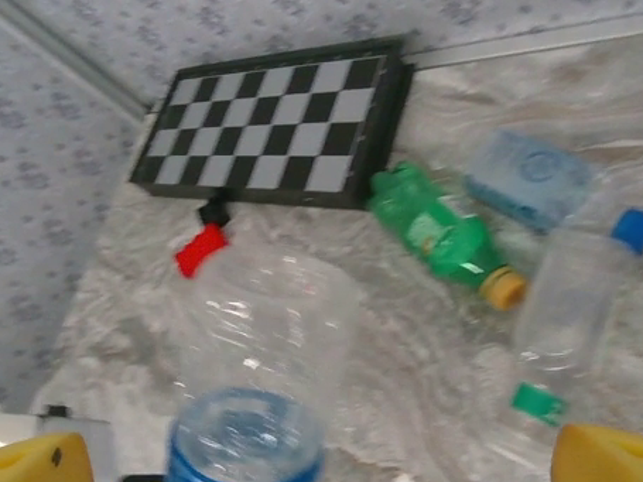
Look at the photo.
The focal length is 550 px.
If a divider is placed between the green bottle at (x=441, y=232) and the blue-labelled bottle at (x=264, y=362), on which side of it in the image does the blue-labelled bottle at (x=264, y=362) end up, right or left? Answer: Left
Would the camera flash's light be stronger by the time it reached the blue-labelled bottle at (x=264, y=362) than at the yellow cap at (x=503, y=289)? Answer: Yes
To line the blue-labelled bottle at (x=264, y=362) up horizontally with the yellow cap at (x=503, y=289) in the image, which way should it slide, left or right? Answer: Right
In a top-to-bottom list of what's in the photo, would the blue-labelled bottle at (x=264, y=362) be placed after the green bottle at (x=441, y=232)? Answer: Yes
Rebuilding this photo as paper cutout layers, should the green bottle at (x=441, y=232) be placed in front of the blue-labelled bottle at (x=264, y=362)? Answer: No
